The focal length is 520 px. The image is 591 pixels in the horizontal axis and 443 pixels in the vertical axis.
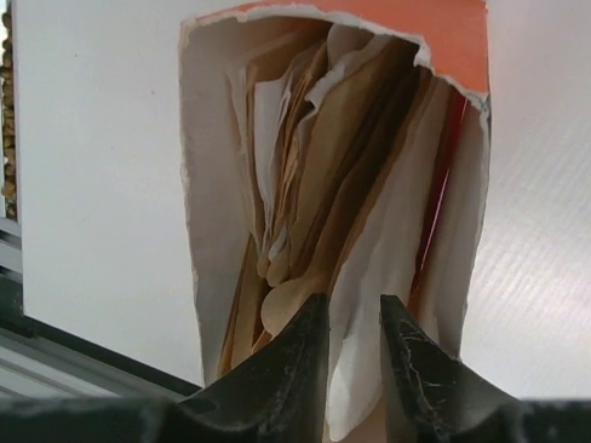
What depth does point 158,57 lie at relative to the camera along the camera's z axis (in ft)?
0.798

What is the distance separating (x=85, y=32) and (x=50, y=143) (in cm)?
6.5

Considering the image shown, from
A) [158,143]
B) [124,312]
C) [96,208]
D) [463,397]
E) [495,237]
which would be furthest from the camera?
[124,312]

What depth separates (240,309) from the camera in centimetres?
14.7

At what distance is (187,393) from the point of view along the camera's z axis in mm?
346

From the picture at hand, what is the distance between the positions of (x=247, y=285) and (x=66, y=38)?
171 millimetres

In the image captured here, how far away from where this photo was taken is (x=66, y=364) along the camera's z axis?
0.375 meters

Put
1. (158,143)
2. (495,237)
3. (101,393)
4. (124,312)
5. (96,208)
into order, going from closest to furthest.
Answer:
(495,237)
(158,143)
(96,208)
(124,312)
(101,393)

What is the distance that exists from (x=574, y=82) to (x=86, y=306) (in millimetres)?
294

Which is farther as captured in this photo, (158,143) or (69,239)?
(69,239)

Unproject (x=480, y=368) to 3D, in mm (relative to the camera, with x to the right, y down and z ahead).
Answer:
(99, 79, 266)

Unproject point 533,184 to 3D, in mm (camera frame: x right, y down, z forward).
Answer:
(103, -16, 214)

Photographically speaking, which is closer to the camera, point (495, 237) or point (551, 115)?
point (551, 115)

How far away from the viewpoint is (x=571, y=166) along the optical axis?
20.6 cm

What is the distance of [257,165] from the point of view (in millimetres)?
132

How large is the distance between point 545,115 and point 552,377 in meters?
0.140

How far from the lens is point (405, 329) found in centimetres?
10.8

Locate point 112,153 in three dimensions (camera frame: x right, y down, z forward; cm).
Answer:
(-9.1, -3.4, 27.4)

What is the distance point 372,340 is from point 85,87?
7.68 inches

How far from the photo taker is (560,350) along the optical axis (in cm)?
24.6

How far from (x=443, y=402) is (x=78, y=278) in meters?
0.293

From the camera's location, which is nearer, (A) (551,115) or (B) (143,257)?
(A) (551,115)

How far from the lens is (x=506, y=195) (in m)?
0.220
